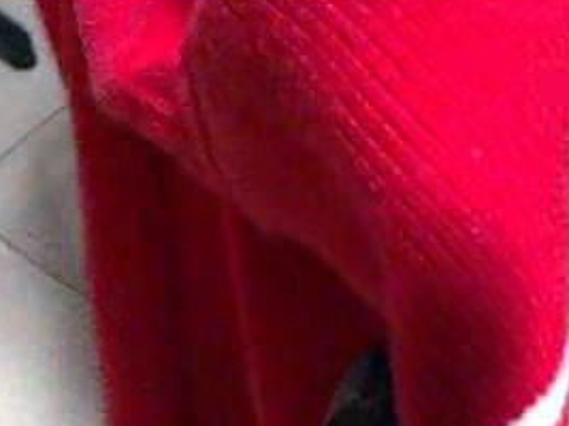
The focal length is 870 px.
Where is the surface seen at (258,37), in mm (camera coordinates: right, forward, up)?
(-1, 62, 12)

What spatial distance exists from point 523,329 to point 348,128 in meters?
0.017

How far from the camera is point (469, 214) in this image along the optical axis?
5.4 centimetres

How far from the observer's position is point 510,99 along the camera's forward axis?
0.056 m

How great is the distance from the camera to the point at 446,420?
5.6 centimetres

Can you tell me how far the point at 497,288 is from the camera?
54 mm

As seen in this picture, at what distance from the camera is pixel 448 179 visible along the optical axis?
0.055 metres

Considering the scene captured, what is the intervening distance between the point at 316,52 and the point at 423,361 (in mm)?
22

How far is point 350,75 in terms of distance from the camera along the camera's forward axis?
57 millimetres

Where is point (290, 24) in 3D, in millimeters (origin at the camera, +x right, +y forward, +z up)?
(1, 60, 12)

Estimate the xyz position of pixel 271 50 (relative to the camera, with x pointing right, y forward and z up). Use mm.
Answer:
(-1, 61, 11)

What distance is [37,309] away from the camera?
927mm

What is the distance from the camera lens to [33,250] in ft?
3.160

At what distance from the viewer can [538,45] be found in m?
0.057
